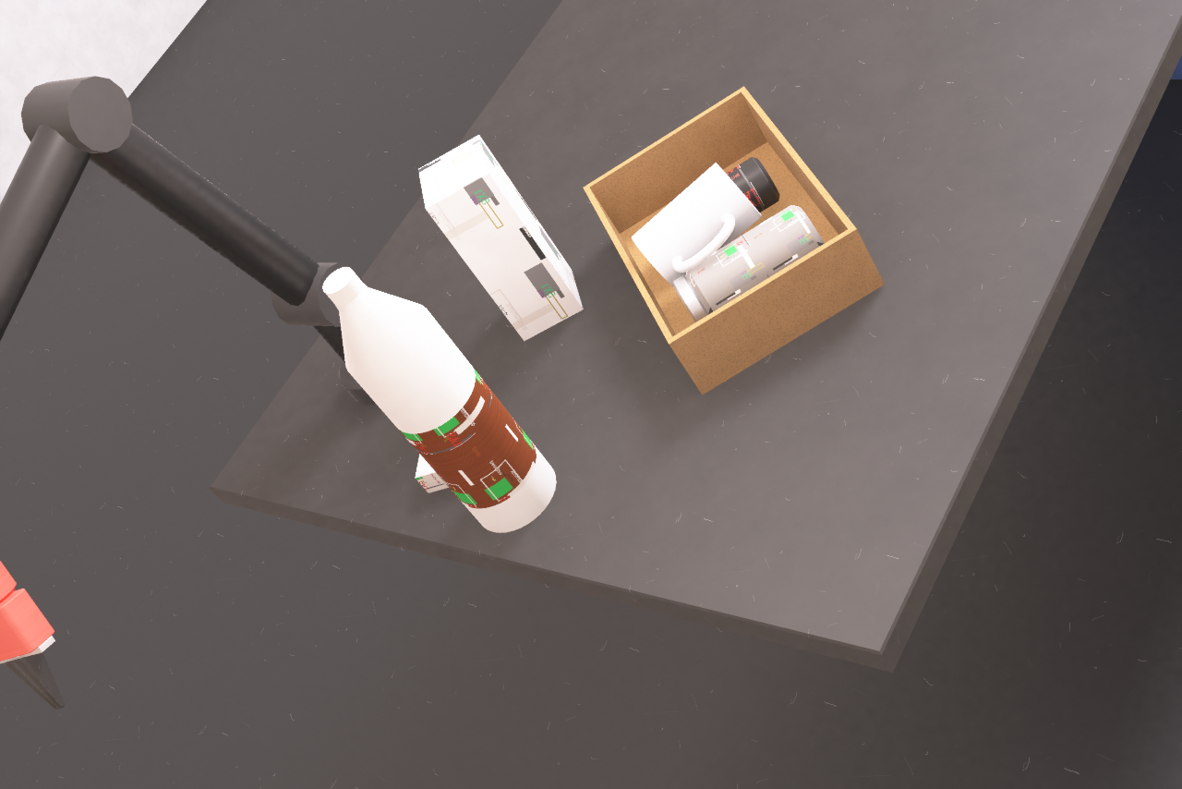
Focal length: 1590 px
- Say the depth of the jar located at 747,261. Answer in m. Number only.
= 1.49
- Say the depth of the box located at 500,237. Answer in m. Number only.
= 1.60
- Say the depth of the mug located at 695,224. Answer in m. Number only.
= 1.53
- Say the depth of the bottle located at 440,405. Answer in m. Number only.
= 1.40
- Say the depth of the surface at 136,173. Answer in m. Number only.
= 1.47
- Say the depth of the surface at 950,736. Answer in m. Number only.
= 2.06
